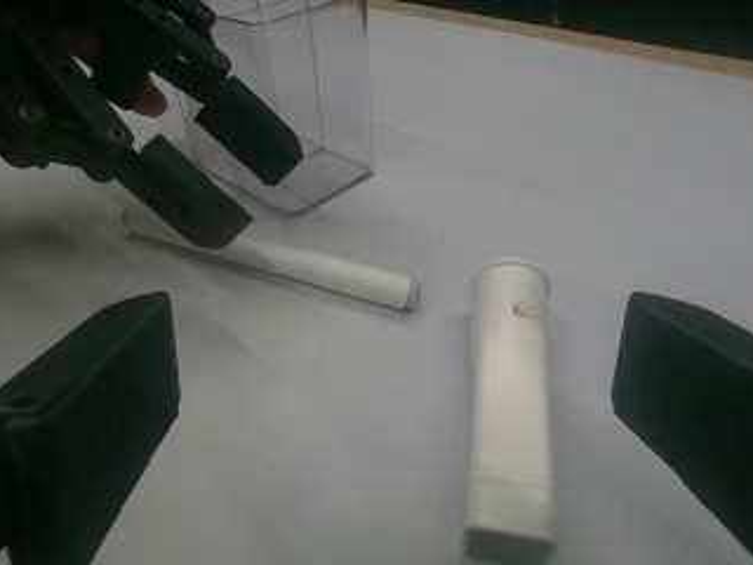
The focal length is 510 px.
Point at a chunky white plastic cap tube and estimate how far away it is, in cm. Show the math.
Location: (511, 408)
Endpoints: (474, 411), (549, 411)
Apparent size = 549 - 474 = 75 px
Physical size ≈ 1.9 cm
Depth = focal length × physical size / apparent size = 510 × 1.9 / 75 = 12.9 cm
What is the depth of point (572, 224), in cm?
22.5
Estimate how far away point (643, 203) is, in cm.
23.4
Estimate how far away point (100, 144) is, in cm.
15.1
